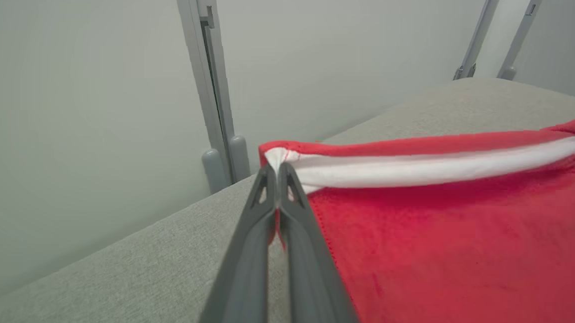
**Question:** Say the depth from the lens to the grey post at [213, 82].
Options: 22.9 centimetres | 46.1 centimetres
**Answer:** 46.1 centimetres

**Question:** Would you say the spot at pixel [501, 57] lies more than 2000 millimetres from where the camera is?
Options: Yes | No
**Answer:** No

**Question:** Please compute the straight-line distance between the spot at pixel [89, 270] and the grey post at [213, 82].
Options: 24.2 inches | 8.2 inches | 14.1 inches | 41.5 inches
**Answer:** 14.1 inches

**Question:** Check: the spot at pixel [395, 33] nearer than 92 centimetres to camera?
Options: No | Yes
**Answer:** Yes

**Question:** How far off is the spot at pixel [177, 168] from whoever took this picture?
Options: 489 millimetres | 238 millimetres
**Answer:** 489 millimetres

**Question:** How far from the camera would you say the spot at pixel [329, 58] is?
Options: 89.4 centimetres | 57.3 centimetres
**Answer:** 57.3 centimetres

